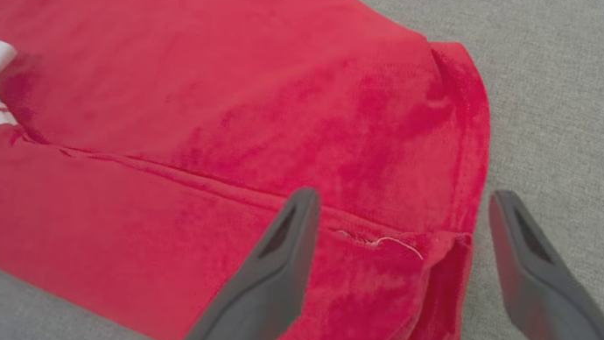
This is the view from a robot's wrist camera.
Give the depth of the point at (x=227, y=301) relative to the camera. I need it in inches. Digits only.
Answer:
3.1
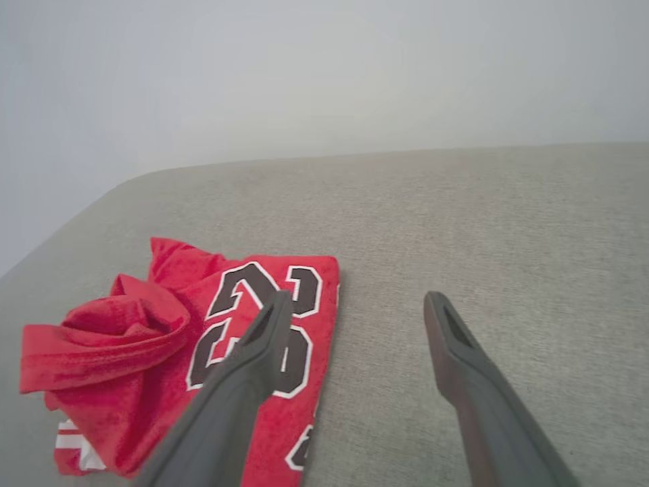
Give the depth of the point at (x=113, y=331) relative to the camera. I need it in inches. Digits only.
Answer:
8.0
